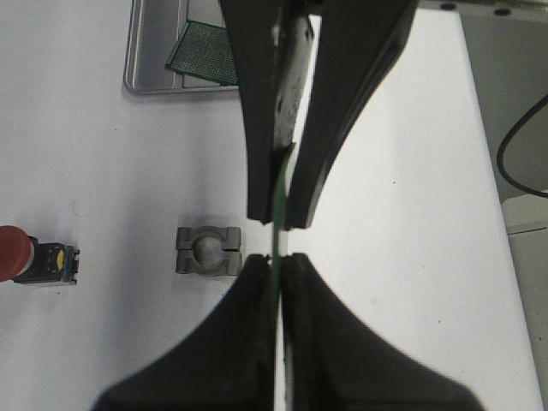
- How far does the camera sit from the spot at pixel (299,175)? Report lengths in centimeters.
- That's 12cm.
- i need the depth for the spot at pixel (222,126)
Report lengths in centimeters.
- About 39cm.
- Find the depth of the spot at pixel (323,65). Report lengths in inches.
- Maybe 4in.
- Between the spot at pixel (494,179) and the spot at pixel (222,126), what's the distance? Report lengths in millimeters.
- Roughly 241mm.
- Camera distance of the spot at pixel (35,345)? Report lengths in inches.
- Somewhere near 13in.
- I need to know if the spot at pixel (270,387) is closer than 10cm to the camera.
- Yes.
